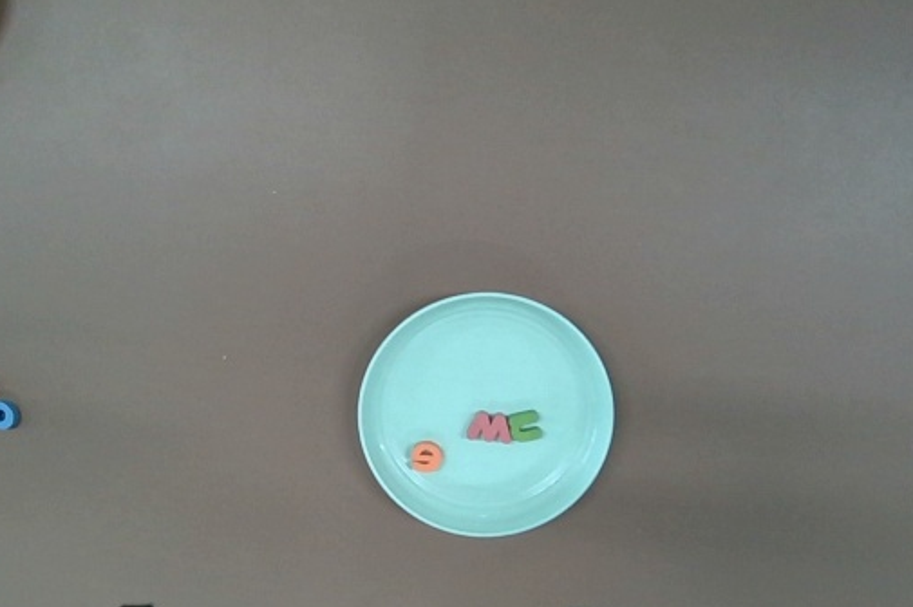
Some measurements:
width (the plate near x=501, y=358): 19.9 centimeters.
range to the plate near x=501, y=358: 55.2 centimeters.
